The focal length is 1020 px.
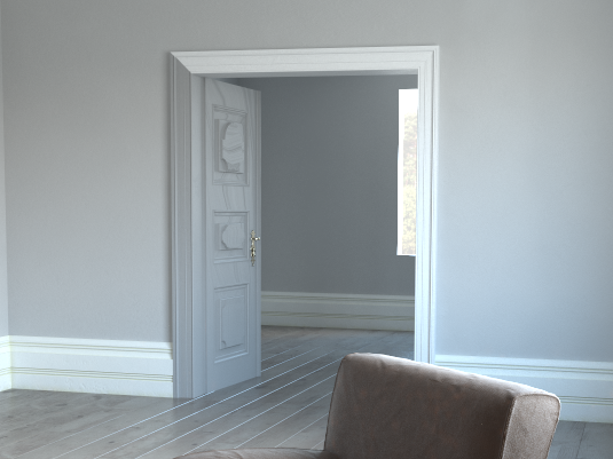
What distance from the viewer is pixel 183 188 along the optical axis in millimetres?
6591

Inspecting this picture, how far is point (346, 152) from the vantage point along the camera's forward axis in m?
10.5

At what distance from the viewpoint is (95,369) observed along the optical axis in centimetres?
680

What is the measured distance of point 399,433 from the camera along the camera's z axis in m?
2.71

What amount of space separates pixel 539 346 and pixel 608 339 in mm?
411

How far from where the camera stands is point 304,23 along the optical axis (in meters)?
6.34

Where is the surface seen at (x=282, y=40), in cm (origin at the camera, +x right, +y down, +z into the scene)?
(-14, -116, 639)

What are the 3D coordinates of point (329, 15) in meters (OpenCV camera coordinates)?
(0.15, -1.30, 6.29)

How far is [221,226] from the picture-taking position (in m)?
6.93

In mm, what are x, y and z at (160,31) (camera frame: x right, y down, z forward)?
(-907, -1244, 6644)

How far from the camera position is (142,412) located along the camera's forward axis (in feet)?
20.2

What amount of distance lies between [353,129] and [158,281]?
423 centimetres

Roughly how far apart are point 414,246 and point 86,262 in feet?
21.1

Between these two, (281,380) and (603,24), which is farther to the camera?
(281,380)

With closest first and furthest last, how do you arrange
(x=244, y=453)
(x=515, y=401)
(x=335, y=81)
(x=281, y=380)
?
(x=515, y=401), (x=244, y=453), (x=281, y=380), (x=335, y=81)

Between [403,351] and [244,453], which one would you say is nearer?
[244,453]

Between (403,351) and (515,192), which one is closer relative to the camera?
(515,192)

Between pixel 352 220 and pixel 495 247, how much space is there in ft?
14.8

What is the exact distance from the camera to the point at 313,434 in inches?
217

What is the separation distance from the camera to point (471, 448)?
96.9 inches

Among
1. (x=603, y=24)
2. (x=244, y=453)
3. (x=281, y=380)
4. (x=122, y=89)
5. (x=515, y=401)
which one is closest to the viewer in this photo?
(x=515, y=401)

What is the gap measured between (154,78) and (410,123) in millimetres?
6394

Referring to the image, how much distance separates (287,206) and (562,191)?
511 cm
